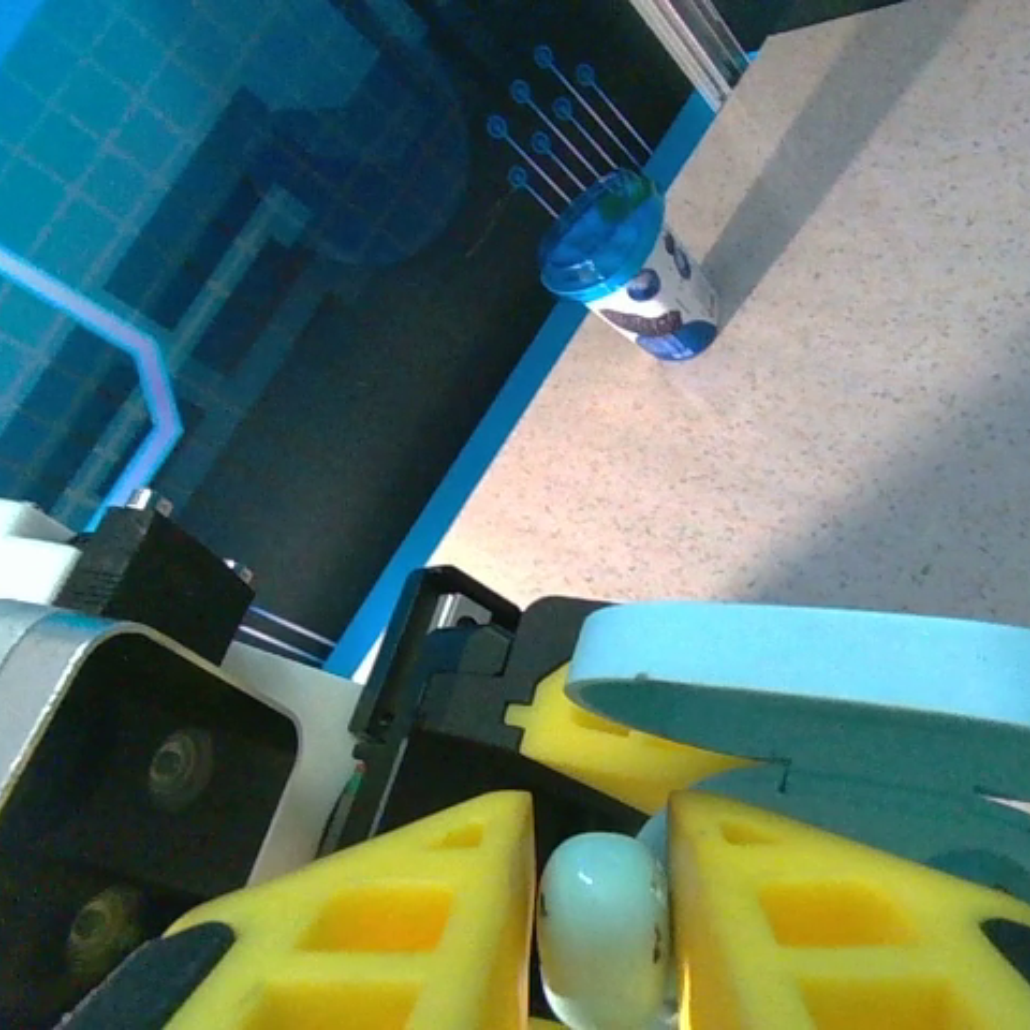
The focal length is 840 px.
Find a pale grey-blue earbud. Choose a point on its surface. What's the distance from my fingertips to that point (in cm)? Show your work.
Where the fingertips would meet: at (601, 835), depth ≈ 9.3 cm
Pale grey-blue earbud: at (604, 925), depth ≈ 7.9 cm
Forward = object depth - fingertip depth = 7.9 - 9.3 = -1.4 cm
Right of the fingertips ≈ 0.0 cm
Down from the fingertips ≈ 0.4 cm
Straight-line distance = √(forward² + right² + down²) = √((-1.4)² + 0.0² + 0.4²) = 1.5 cm
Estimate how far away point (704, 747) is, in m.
0.110
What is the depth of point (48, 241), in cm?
55.6
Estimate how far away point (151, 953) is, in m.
0.060
